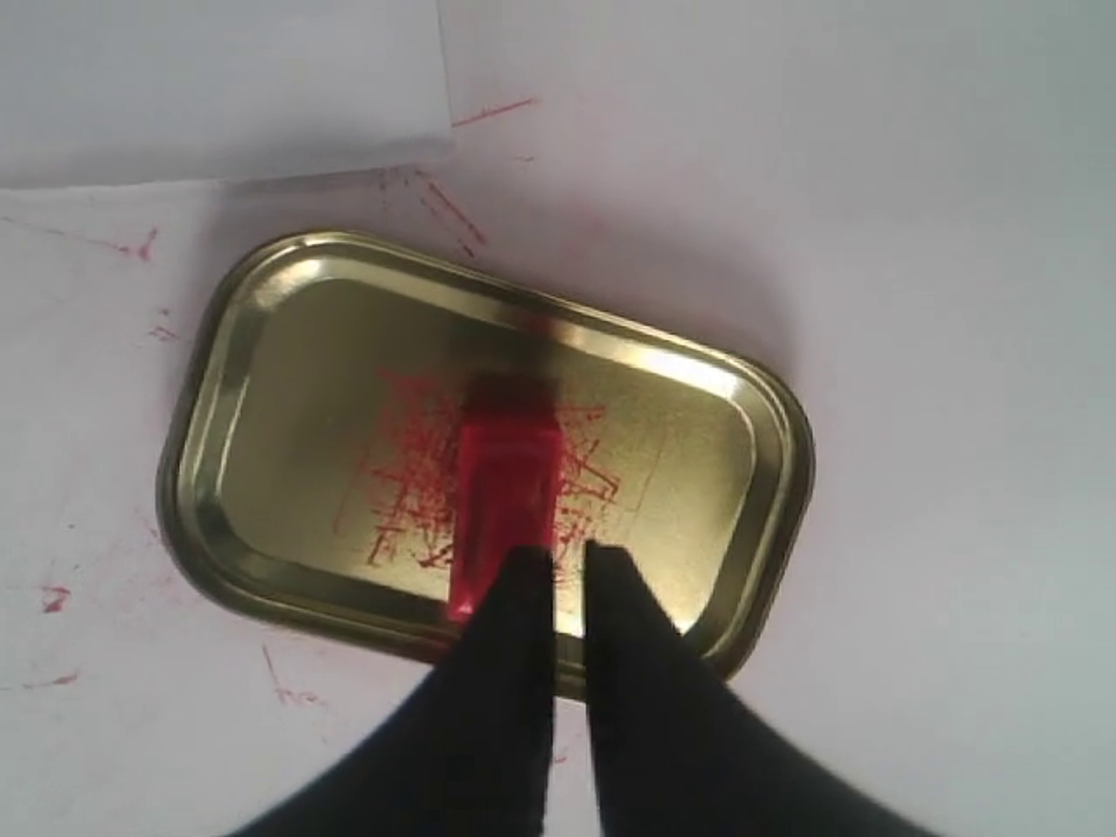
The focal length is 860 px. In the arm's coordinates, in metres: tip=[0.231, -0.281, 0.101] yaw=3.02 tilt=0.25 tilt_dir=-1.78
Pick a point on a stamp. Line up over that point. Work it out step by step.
Stamp: pixel (508, 461)
Going straight down, the gripper lands at: (557, 510)
Gap right in the picture ≈ -0.010 m
Gap up in the picture ≈ 0.010 m
Picture right, in the arm's axes = (cos(yaw), sin(yaw)) = (cos(3.02), sin(3.02)) = (-0.993, 0.121)
Picture up, in the arm's axes = (-sin(yaw), cos(yaw)) = (-0.121, -0.993)
Move = gap right × picture right + gap up × picture up = -0.010 × (-0.993, 0.121) + 0.010 × (-0.121, -0.993) = (0.009, -0.011) m
Goal = tip + move = (0.231, -0.281) + (0.009, -0.011) = (0.240, -0.292) m
Length of the move = √(0.009² + (-0.011)²) = 0.014 m
Lined up before the move (within 0.02 m)? 0.014 < 0.02, so yes
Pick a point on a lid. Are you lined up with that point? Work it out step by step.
Lid: pixel (197, 438)
Going straight down, the gripper lands at: (557, 510)
Gap right in the picture ≈ -0.074 m
Gap up in the picture ≈ 0.012 m
Picture right, in the arm's axes = (cos(yaw), sin(yaw)) = (cos(3.02), sin(3.02)) = (-0.993, 0.121)
Picture up, in the arm's axes = (-sin(yaw), cos(yaw)) = (-0.121, -0.993)
Move = gap right × picture right + gap up × picture up = -0.074 × (-0.993, 0.121) + 0.012 × (-0.121, -0.993) = (0.072, -0.021) m
Goal = tip + move = (0.231, -0.281) + (0.072, -0.021) = (0.303, -0.302) m
Length of the move = √(0.072² + (-0.021)²) = 0.075 m
Lined up (within 0.02 m)? 0.075 ≥ 0.02, so no
